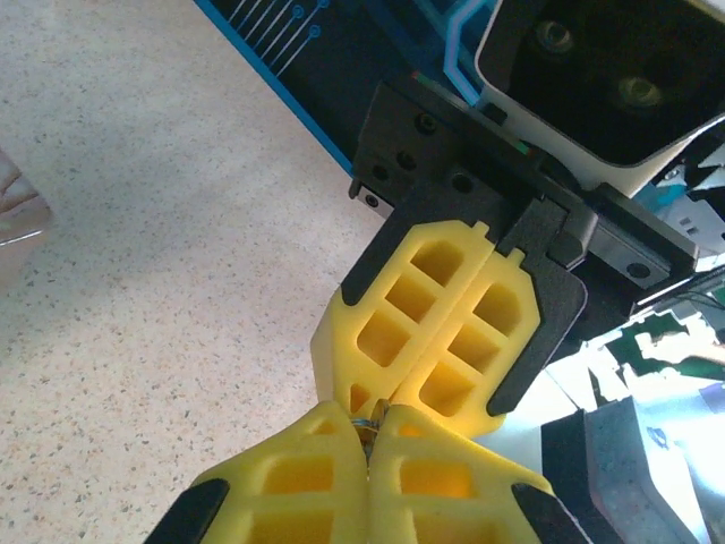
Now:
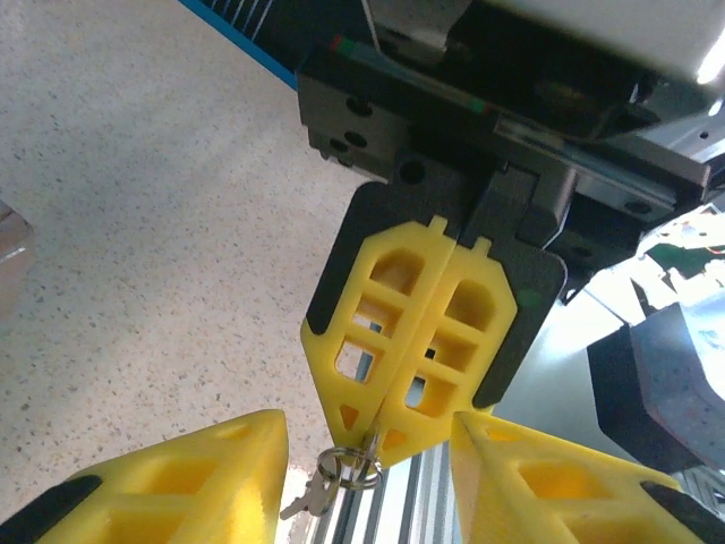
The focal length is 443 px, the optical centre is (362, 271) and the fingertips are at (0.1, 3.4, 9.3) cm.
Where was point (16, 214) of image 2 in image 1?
[40, 197]
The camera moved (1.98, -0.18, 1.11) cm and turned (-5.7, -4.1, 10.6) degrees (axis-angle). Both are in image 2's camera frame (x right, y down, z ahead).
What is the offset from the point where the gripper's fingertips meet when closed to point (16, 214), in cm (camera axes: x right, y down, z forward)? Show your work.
Same point in image 1: (40, 197)
Lens distortion: small
Corrected for the turn = (40, 197) rotated by (5.7, 4.1, -10.6) degrees = (70, 212)
Shift in x = 70 - 16 = 54 px
Pixels from centre = 70 - 362 = -292 px
Depth = (focal length * move right - pixels from centre * move ahead) / shift = (443 * 1.98 - (-292) * 1.11) / 54 = (877.14 - (-324.12)) / 54 = 1201.26 / 54 = 22.2 cm
Right of the camera ≈ -17.6 cm
Down from the camera ≈ -2.9 cm
From the fingertips = (right, down, depth) - fingertips = (-17.6, -2.9, 22.2) - (0.1, 3.4, 9.3) = (-17.7, -6.3, 12.9) cm
Between the fingers? no
